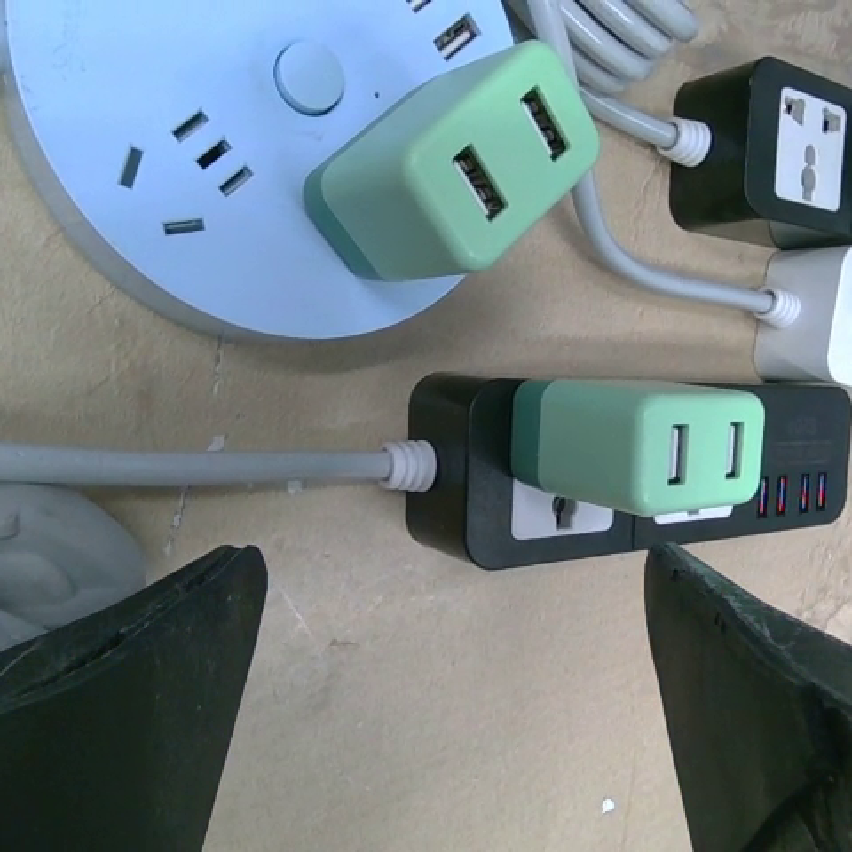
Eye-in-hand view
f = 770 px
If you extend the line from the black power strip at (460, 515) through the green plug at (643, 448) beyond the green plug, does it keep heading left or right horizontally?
right
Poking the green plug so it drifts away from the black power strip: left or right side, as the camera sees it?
left
